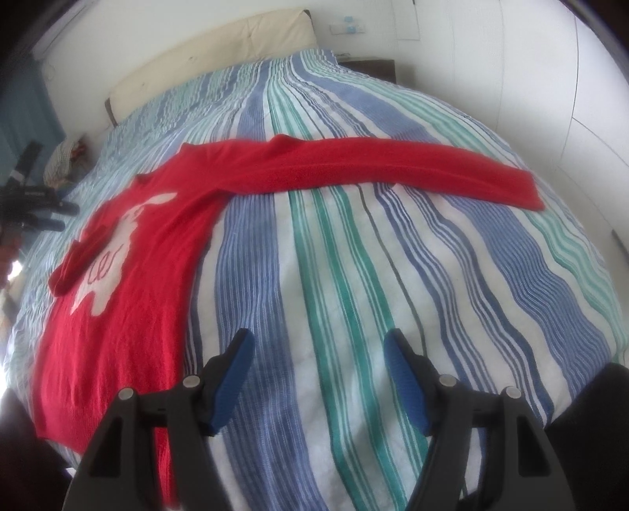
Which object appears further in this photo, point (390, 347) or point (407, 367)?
point (390, 347)

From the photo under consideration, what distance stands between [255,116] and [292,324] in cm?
46.6

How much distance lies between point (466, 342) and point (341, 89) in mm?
543

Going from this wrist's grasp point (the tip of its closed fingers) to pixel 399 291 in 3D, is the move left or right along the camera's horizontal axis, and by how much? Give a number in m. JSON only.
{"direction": "right", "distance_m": 0.053}

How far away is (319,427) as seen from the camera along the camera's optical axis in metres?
0.115

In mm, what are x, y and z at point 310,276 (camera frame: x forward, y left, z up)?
(171, 5, -5)

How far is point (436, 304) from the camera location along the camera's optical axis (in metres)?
0.139

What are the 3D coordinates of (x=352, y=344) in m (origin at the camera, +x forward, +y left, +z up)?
(0.141, -0.021, -0.045)

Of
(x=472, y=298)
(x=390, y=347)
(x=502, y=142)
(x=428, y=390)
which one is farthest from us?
(x=502, y=142)

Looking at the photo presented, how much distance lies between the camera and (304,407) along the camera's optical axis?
4.88 inches

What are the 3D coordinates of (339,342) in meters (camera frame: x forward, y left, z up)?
(0.143, -0.014, -0.044)

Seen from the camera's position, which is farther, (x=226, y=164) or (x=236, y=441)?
(x=226, y=164)

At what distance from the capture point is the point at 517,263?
0.446ft

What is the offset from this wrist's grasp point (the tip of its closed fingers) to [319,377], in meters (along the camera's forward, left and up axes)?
(0.004, 0.000, -0.027)

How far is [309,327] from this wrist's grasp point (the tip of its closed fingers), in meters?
0.023

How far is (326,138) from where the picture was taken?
296 millimetres

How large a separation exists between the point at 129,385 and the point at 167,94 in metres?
1.803

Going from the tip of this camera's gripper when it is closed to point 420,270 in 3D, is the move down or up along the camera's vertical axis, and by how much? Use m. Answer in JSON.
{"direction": "up", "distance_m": 0.036}

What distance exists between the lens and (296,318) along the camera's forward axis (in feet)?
0.511

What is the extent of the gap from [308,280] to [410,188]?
0.131 metres

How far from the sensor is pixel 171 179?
0.326m

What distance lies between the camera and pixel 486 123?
0.810m

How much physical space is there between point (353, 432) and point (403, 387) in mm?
51

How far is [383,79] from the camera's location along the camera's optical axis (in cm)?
119.2

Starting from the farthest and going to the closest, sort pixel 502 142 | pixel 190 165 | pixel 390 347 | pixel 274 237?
1. pixel 190 165
2. pixel 502 142
3. pixel 274 237
4. pixel 390 347

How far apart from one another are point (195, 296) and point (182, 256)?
0.172 feet

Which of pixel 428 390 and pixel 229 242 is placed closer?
pixel 428 390
